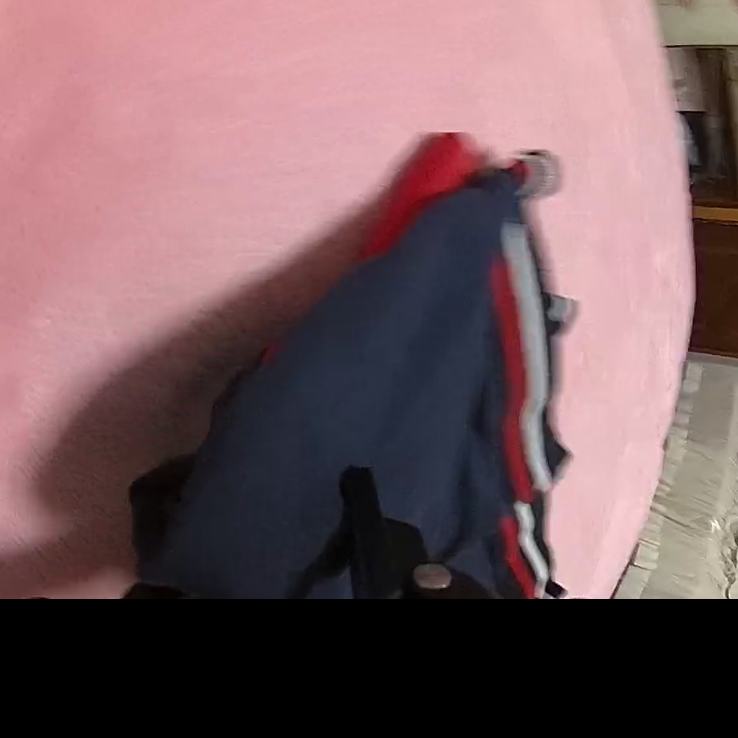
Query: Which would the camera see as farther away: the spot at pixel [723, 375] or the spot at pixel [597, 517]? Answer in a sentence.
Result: Out of the spot at pixel [723, 375] and the spot at pixel [597, 517], the one further from the camera is the spot at pixel [723, 375].
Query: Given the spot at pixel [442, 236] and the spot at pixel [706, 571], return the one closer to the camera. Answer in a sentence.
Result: Comparing how far the spot at pixel [442, 236] and the spot at pixel [706, 571] are from the camera, the nearer is the spot at pixel [442, 236].
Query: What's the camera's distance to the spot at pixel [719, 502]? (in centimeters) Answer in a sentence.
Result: The spot at pixel [719, 502] appears at a camera distance of 144.1 cm.
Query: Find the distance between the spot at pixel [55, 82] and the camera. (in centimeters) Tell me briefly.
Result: The spot at pixel [55, 82] sits 8.4 cm from the camera.
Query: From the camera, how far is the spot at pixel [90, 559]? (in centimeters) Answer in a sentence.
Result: From the lens, the spot at pixel [90, 559] is about 9.3 cm away.
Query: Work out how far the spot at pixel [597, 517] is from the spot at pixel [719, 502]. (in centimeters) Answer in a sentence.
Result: As the crow flies, the spot at pixel [597, 517] to the spot at pixel [719, 502] is 150.2 cm.
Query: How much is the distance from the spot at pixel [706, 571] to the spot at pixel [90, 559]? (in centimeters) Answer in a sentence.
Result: The real-world distance between the spot at pixel [706, 571] and the spot at pixel [90, 559] is approximately 188.3 cm.
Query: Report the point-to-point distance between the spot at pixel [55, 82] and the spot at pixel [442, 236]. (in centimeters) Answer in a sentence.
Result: In the real scene, the spot at pixel [55, 82] and the spot at pixel [442, 236] are separated by 12.7 cm, point to point.
